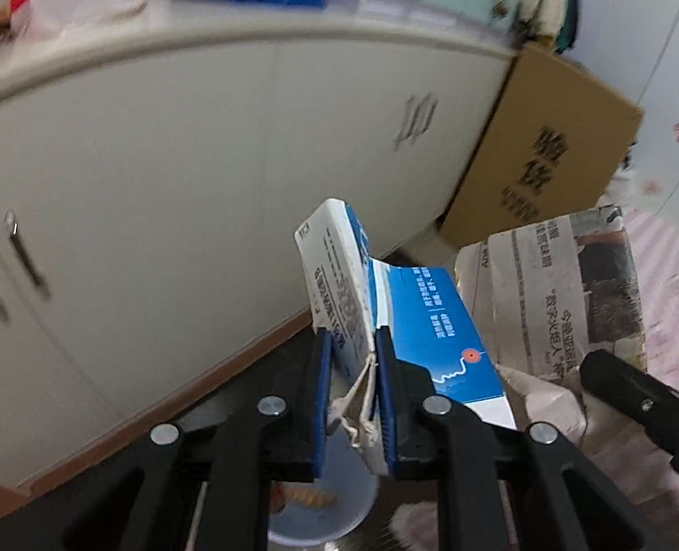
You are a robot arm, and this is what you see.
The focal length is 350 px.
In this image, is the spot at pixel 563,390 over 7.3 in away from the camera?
no

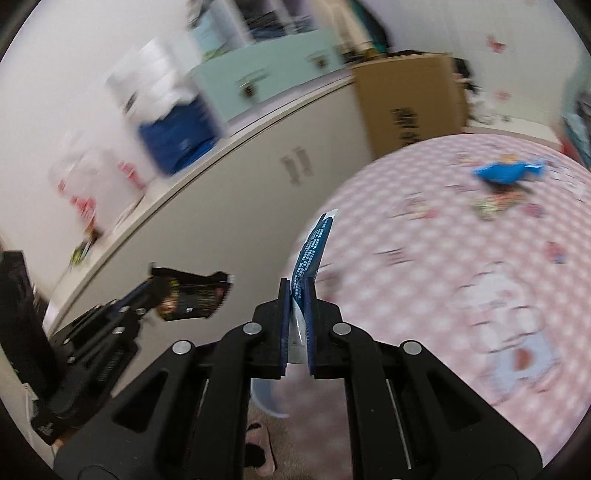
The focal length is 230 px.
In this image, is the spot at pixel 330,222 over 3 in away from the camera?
yes

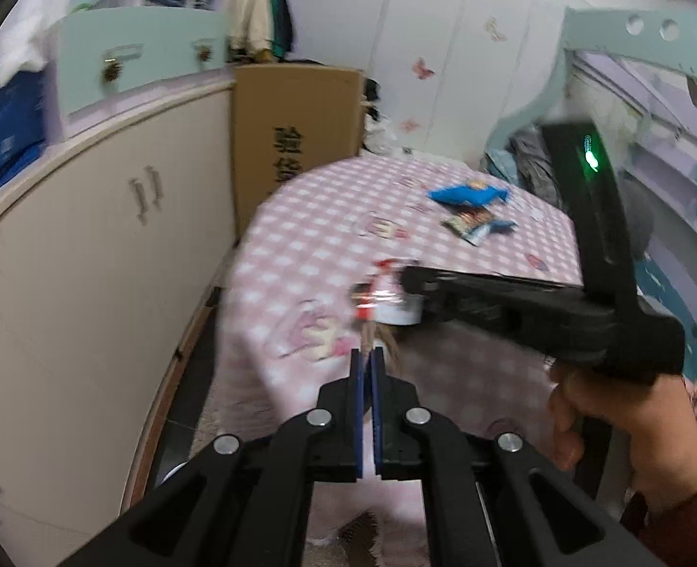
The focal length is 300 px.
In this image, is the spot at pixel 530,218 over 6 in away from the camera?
yes

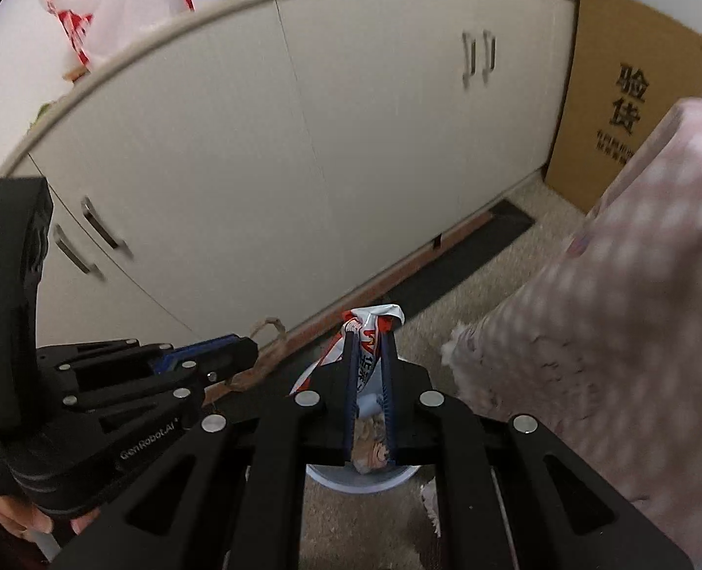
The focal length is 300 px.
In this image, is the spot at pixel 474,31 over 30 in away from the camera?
no

